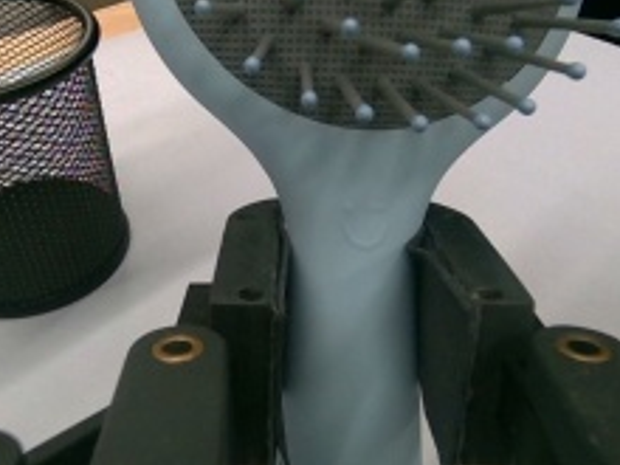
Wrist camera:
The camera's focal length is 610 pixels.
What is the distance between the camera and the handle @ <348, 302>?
Maybe 8.9cm.

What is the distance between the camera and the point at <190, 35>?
Maybe 8.2cm.

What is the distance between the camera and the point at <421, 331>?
Maybe 9.1cm.

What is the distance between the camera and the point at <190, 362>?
Maybe 6.8cm.

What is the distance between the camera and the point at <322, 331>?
Maybe 9.0cm.

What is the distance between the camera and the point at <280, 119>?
Maybe 8.3cm.

